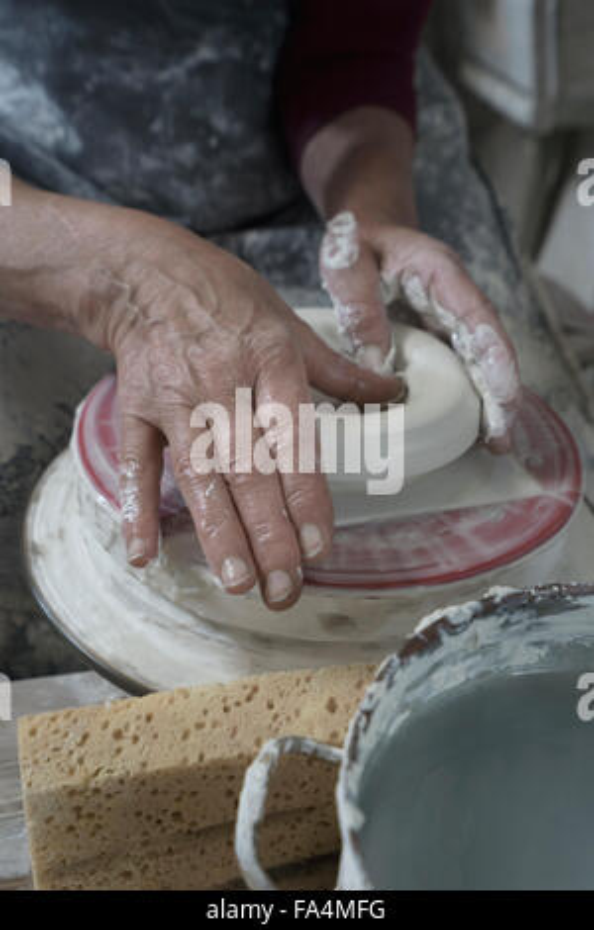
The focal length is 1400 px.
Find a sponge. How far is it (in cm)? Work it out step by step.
Location: (173, 772)
Edge pixels: (30, 824), (371, 677)
Span in the image = sqrt((371 - 30)**2 + (824 - 677)**2) = 371 px
True span ~ 14.0 cm
Distance from the camera = focal length * true span / span in the image = 1400 * 14.0 / 371 = 52.8 cm
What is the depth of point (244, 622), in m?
0.594
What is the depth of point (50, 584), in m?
0.645
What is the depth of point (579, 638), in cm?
50.2
